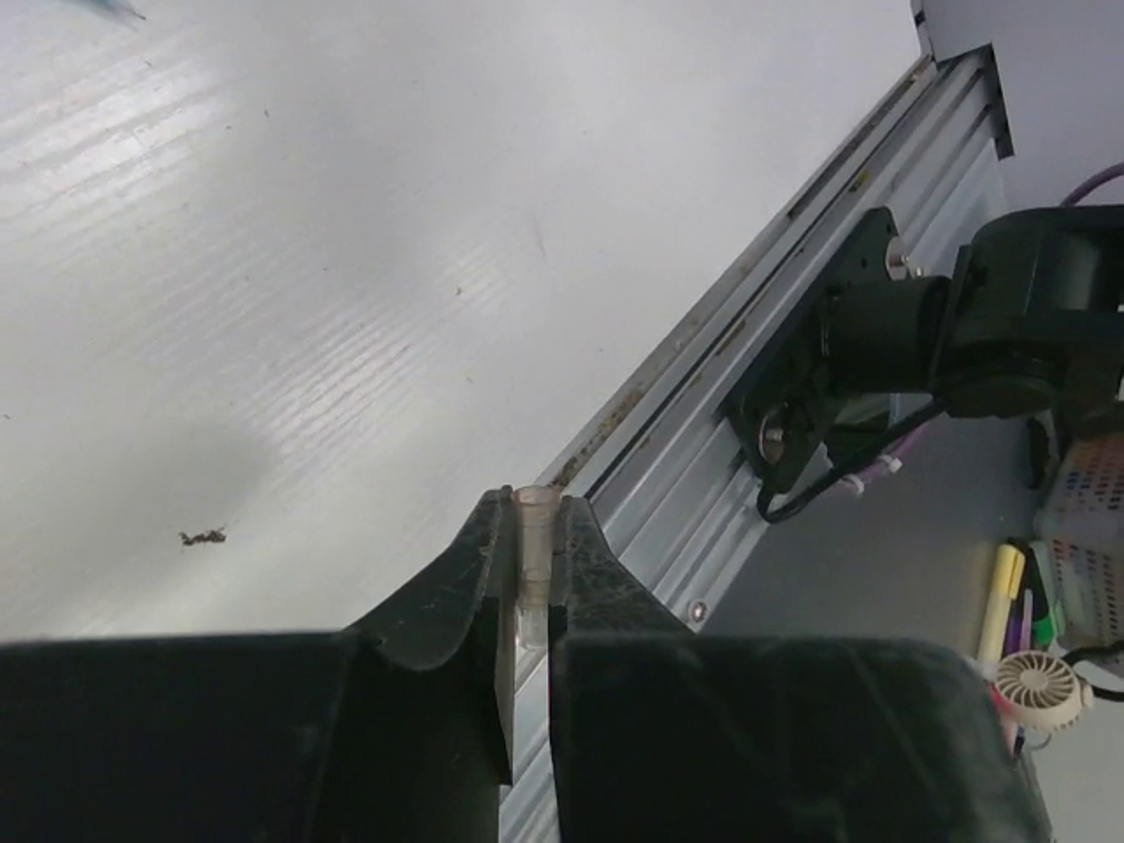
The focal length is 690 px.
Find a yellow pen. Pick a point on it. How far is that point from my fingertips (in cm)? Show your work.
Where the fingertips would meet: at (540, 506), depth ≈ 14.9 cm
Yellow pen: at (1008, 566), depth ≈ 59.2 cm
Forward = object depth - fingertip depth = 59.2 - 14.9 = 44.3 cm
Right of the fingertips ≈ 39.0 cm
Down from the fingertips ≈ 10.1 cm
Straight-line distance = √(forward² + right² + down²) = √(44.3² + 39.0² + 10.1²) = 59.9 cm
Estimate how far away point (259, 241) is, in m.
0.199
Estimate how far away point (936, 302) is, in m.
0.343
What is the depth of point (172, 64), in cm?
18.2
